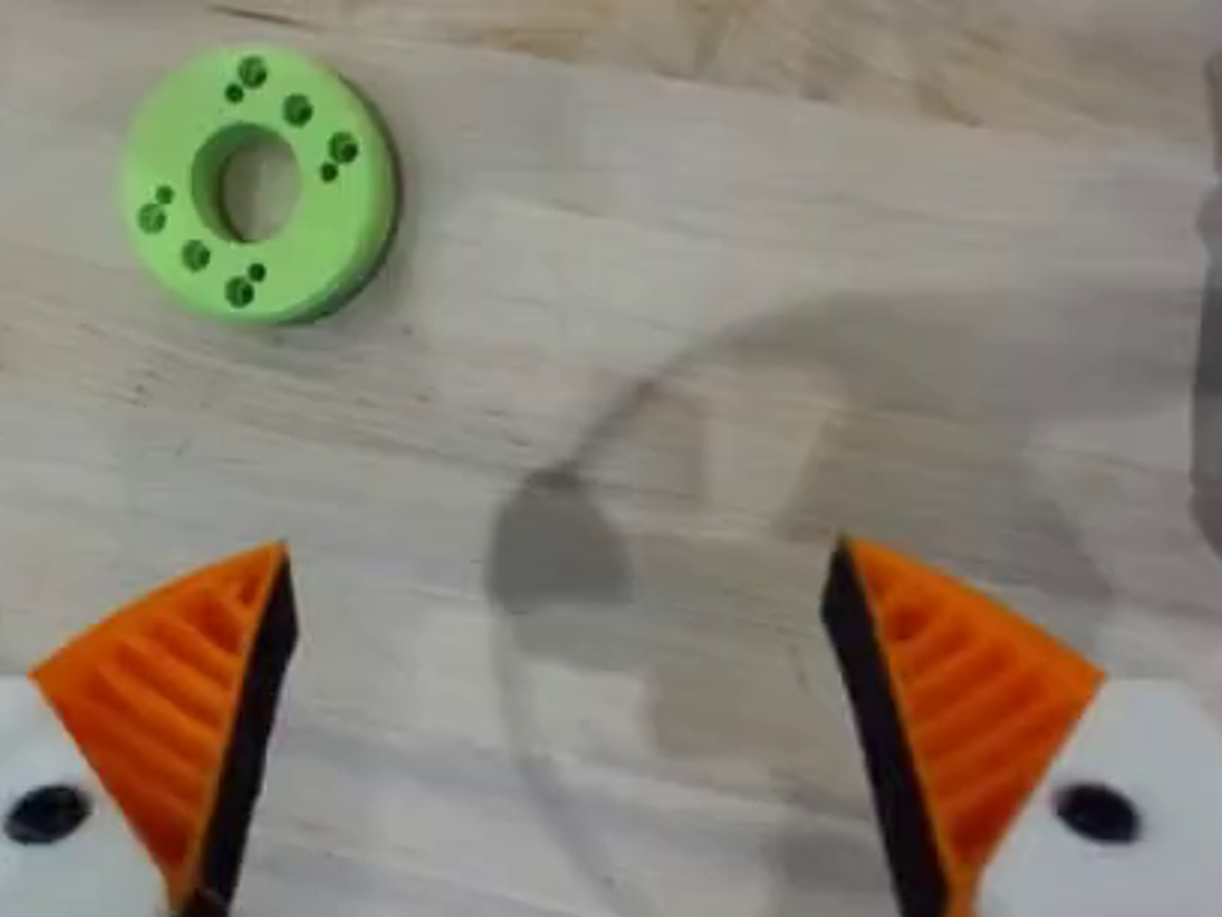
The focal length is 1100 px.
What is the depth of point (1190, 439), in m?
0.34
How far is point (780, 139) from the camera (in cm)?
34.8
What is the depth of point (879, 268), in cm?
34.8
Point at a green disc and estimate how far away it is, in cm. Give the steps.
Location: (247, 94)
Edge pixels: (124, 184), (396, 184)
Size in pixels = 396 - 124 = 272 px
Real size: about 9.1 cm
Depth = focal length * real size / size in pixels = 1100 * 9.1 / 272 = 36.8 cm
